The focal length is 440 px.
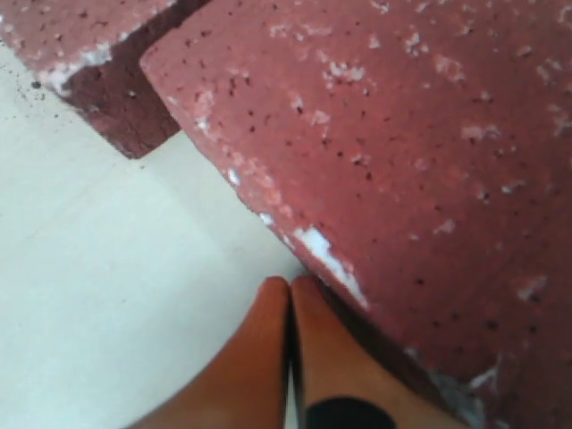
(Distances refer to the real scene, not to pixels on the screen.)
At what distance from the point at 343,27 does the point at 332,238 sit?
0.051 meters

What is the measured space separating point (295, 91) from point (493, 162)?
0.149ft

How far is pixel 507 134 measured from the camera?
9.5 cm

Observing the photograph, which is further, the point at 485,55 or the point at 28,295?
the point at 28,295

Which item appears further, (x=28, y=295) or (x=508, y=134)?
(x=28, y=295)

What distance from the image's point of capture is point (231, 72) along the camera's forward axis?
0.102 metres

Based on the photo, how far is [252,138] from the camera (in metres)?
0.097

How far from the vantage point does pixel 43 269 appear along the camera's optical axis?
14.2 centimetres

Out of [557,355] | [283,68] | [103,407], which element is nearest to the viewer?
[557,355]

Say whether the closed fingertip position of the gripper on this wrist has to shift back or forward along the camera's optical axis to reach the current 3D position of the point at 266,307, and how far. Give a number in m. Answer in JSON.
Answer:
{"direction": "back", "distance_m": 0.023}

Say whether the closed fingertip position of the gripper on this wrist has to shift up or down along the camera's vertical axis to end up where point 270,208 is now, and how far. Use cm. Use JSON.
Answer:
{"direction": "up", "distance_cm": 2.9}

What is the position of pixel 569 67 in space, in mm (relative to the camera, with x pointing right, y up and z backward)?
(64, 29, -100)

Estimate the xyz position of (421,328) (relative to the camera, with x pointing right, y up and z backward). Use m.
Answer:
(0.026, -0.025, -0.084)

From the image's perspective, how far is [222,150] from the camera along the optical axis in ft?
0.319

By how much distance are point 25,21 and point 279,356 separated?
10.3 centimetres

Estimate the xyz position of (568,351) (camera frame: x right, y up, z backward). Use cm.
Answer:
(5.2, -2.9, -8.2)

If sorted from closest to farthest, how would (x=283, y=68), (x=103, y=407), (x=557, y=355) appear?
(x=557, y=355)
(x=283, y=68)
(x=103, y=407)

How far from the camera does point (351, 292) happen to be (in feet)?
0.285

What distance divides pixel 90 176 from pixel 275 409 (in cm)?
11.6

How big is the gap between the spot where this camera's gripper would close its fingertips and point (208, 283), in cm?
3.2

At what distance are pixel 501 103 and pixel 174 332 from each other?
0.108 metres

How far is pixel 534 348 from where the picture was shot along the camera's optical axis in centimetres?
8.2

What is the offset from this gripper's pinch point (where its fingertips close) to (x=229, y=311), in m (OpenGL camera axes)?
(-0.019, -0.004, -0.016)

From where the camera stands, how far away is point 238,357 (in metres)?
0.078

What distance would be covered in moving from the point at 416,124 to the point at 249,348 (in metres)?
0.058

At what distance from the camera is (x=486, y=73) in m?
0.100
